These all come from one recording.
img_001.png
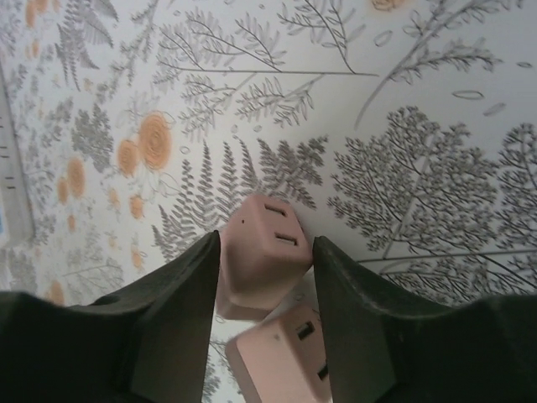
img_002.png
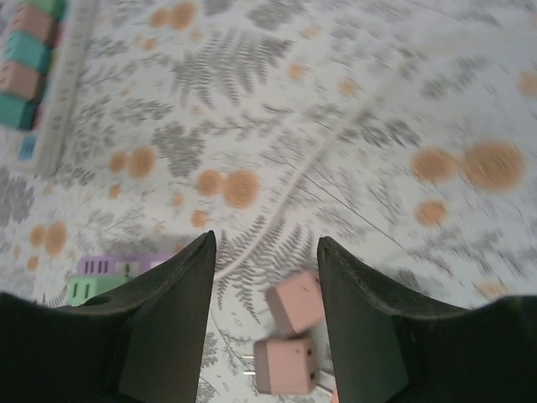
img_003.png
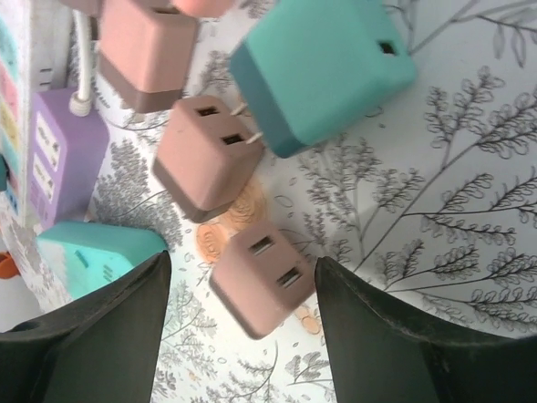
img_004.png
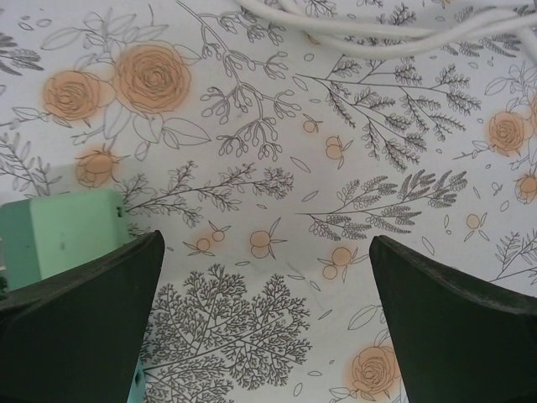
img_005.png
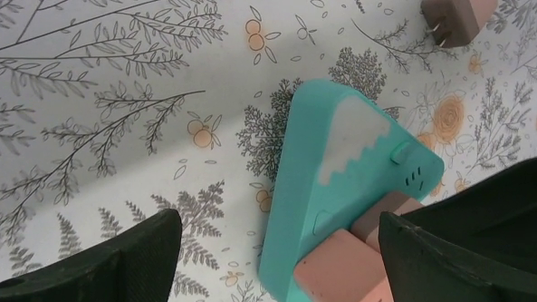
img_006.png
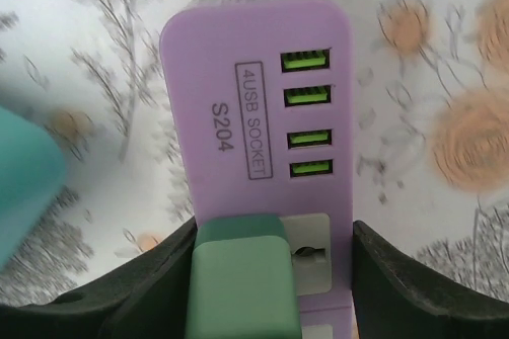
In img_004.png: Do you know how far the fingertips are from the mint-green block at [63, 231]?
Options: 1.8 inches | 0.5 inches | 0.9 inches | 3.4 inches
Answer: 3.4 inches
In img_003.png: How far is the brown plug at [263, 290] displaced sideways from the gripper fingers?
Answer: Right 0.3 inches
